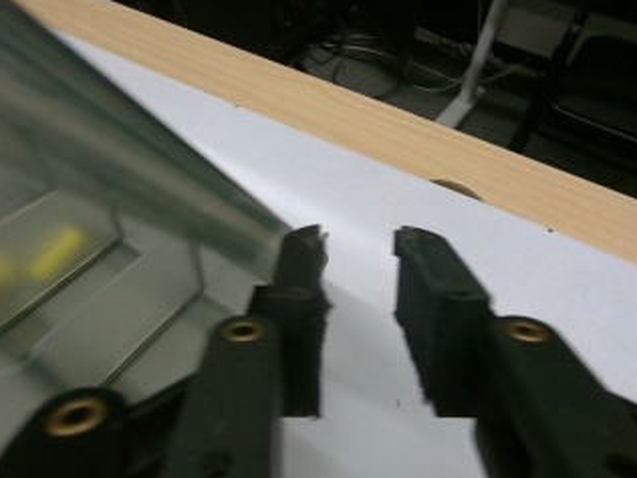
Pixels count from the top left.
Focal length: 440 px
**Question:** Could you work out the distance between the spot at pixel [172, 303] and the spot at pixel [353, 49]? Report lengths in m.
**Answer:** 1.754 m

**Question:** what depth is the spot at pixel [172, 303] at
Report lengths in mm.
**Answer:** 173 mm

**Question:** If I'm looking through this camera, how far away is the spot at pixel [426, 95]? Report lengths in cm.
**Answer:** 156.6 cm

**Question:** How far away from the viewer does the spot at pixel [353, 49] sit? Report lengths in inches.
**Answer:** 68.2 in

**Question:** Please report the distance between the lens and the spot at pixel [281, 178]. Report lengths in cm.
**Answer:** 24.1 cm

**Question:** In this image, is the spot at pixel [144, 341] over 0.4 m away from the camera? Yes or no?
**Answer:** No

